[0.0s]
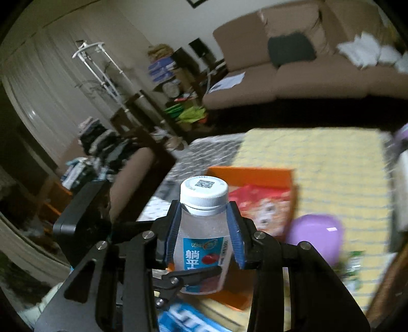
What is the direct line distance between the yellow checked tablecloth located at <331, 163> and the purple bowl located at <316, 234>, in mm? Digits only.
219
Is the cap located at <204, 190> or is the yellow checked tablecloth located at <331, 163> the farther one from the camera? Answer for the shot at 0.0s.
yellow checked tablecloth
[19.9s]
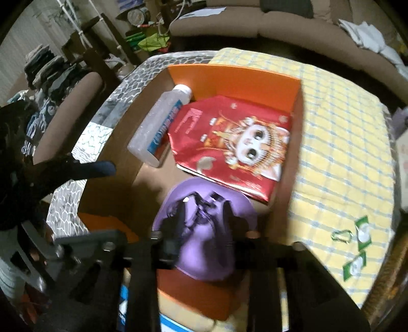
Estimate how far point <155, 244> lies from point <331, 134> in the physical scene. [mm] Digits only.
323
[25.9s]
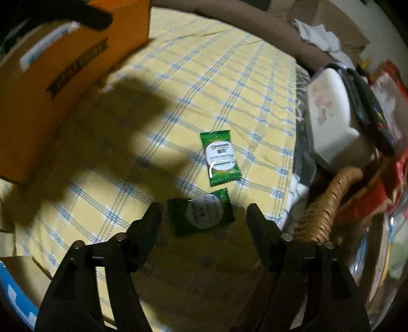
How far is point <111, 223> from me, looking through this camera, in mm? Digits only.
119
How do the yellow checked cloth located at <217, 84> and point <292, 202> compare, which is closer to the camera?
point <292, 202>
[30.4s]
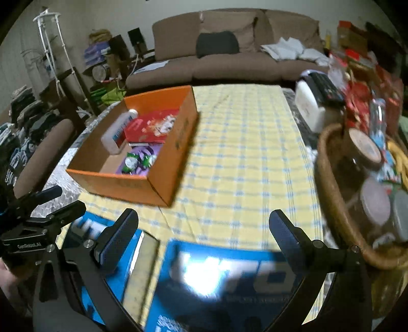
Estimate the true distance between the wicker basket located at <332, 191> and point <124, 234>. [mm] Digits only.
259
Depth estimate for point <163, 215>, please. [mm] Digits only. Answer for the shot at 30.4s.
270
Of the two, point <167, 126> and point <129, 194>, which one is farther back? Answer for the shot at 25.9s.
point <167, 126>
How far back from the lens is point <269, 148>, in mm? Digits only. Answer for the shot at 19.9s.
207
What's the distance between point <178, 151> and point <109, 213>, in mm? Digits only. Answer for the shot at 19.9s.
166
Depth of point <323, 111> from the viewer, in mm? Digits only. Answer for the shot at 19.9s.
239
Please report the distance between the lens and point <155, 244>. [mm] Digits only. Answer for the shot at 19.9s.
76
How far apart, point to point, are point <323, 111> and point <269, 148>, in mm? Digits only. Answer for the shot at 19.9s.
184
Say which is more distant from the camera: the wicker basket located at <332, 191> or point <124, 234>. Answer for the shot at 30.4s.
wicker basket located at <332, 191>
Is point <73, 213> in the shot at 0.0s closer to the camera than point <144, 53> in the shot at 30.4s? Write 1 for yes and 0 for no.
1
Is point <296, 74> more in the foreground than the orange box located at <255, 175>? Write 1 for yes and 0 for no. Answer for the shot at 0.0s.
0
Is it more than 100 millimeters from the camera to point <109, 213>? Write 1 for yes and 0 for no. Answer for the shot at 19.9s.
1
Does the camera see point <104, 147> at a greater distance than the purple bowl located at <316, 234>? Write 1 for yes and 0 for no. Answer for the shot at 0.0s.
1
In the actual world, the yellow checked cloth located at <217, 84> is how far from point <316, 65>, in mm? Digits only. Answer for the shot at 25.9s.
827
